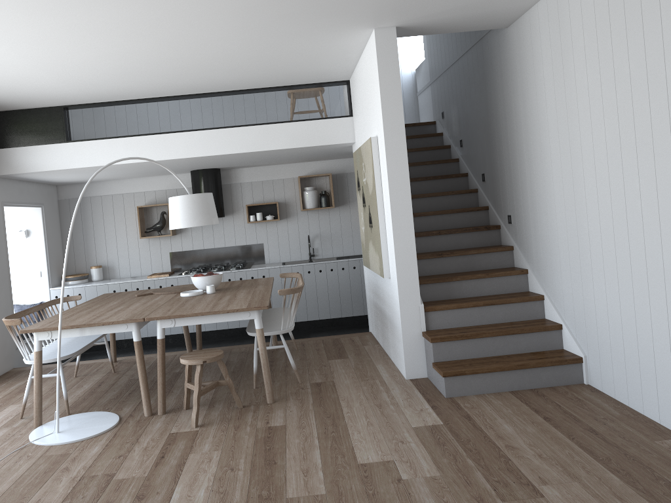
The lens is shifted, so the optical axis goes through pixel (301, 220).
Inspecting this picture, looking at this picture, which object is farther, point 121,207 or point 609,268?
point 121,207

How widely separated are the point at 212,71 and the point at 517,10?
107 inches

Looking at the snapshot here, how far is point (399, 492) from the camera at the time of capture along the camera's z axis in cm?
286

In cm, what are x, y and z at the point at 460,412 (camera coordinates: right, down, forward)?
(106, 128, 385)

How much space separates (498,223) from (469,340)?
1.58 metres

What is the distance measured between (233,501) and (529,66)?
12.6 ft

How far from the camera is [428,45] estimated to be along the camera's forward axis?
7542mm

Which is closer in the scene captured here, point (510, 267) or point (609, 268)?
point (609, 268)

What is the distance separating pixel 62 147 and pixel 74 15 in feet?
9.37

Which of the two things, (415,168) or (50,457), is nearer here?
(50,457)

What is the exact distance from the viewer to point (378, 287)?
18.8 ft

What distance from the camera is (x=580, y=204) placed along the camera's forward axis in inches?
159

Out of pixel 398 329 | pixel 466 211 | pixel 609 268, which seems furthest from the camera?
pixel 466 211

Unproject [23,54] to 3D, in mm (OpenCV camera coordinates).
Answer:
(-2156, -1280, 4469)

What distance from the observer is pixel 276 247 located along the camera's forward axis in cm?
831

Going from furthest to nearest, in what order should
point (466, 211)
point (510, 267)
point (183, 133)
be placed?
point (183, 133) > point (466, 211) > point (510, 267)

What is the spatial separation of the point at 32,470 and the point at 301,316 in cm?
451

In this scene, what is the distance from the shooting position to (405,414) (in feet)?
12.8

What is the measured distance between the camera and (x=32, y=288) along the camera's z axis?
7.66 meters

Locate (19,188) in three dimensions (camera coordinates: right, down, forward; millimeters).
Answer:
(-3443, -384, 7047)

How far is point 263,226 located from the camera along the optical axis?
8.30 m

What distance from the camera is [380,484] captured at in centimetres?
296

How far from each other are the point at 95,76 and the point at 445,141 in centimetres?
409
